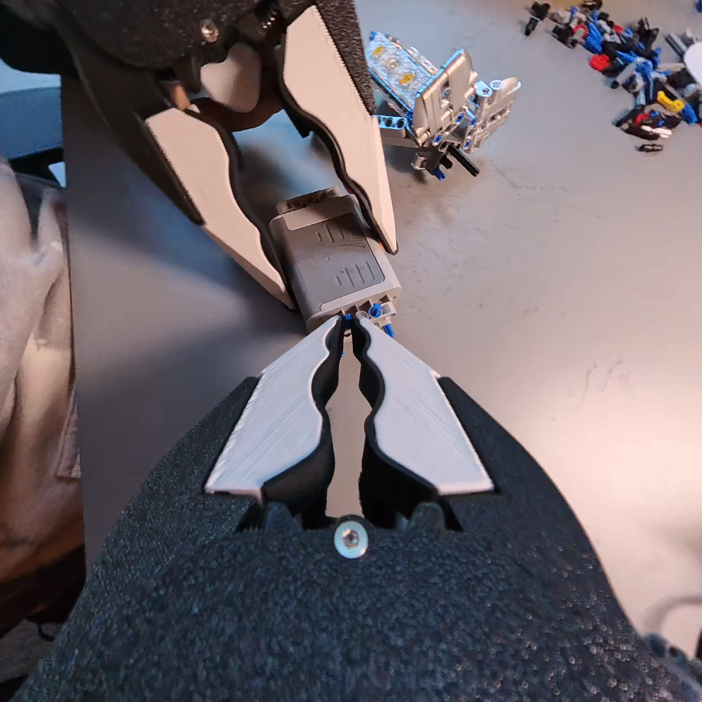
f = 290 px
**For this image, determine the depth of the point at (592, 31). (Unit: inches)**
10.0 in

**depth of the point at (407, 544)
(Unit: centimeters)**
5.1 cm

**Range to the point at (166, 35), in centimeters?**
10.3 cm

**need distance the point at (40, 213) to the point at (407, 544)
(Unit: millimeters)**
278 mm

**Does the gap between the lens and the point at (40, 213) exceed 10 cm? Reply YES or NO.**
YES

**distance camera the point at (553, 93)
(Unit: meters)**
0.243 m

